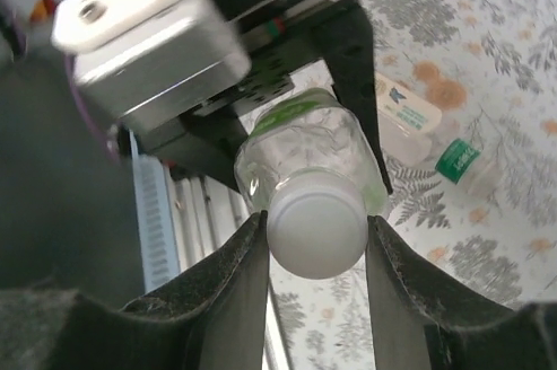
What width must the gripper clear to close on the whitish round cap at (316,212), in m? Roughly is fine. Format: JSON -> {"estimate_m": 0.03}
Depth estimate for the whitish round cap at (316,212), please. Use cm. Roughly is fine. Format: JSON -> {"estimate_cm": 14}
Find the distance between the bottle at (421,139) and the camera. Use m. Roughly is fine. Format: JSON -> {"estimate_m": 0.44}
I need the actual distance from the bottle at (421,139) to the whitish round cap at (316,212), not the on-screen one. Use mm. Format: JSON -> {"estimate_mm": 322}
